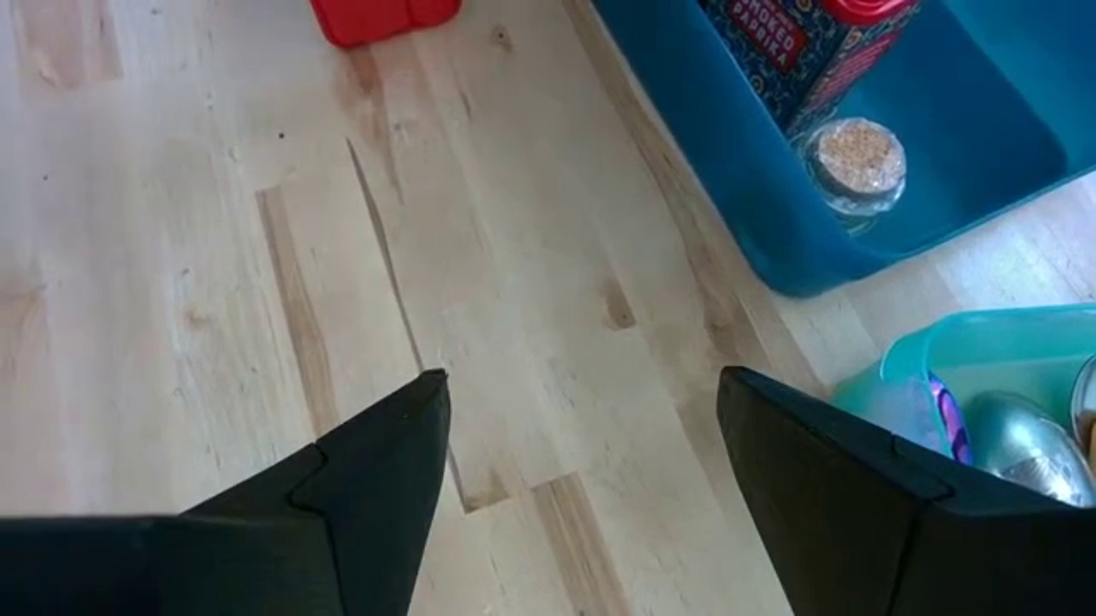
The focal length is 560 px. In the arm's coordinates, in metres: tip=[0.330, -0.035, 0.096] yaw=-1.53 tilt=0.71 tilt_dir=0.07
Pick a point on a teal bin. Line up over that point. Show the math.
Teal bin: pixel (1018, 351)
Spot straight below the gripper: (577, 452)
Error right in the picture ≈ 0.170 m
Error up in the picture ≈ 0.038 m
Picture right, in the arm's axes = (cos(yaw), sin(yaw)) = (cos(-1.53), sin(-1.53)) = (0.041, -0.999)
Picture up, in the arm's axes = (-sin(yaw), cos(yaw)) = (0.999, 0.041)
Move = error right × picture right + error up × picture up = 0.170 × (0.041, -0.999) + 0.038 × (0.999, 0.041) = (0.045, -0.168) m
New position = tip + move = (0.330, -0.035) + (0.045, -0.168) = (0.375, -0.203) m
Length of the move = √(0.045² + (-0.168)²) = 0.174 m
Lined up before the move (within 0.02 m)? 0.174 ≥ 0.02, so no
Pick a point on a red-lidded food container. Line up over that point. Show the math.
Red-lidded food container: pixel (809, 43)
Spot straight below the gripper: (577, 452)
Error right in the picture ≈ 0.084 m
Error up in the picture ≈ 0.139 m
Picture right, in the arm's axes = (cos(yaw), sin(yaw)) = (cos(-1.53), sin(-1.53)) = (0.041, -0.999)
Picture up, in the arm's axes = (-sin(yaw), cos(yaw)) = (0.999, 0.041)
Move = error right × picture right + error up × picture up = 0.084 × (0.041, -0.999) + 0.139 × (0.999, 0.041) = (0.142, -0.078) m
New position = tip + move = (0.330, -0.035) + (0.142, -0.078) = (0.472, -0.113) m
Length of the move = √(0.142² + (-0.078)²) = 0.162 m
Lined up before the move (within 0.02 m)? 0.162 ≥ 0.02, so no
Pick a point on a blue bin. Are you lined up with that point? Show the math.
Blue bin: pixel (980, 88)
Spot straight below the gripper: (577, 452)
Error right in the picture ≈ 0.198 m
Error up in the picture ≈ 0.173 m
Picture right, in the arm's axes = (cos(yaw), sin(yaw)) = (cos(-1.53), sin(-1.53)) = (0.041, -0.999)
Picture up, in the arm's axes = (-sin(yaw), cos(yaw)) = (0.999, 0.041)
Move = error right × picture right + error up × picture up = 0.198 × (0.041, -0.999) + 0.173 × (0.999, 0.041) = (0.181, -0.191) m
New position = tip + move = (0.330, -0.035) + (0.181, -0.191) = (0.511, -0.226) m
Length of the move = √(0.181² + (-0.191)²) = 0.263 m
Lined up (within 0.02 m)? 0.263 ≥ 0.02, so no
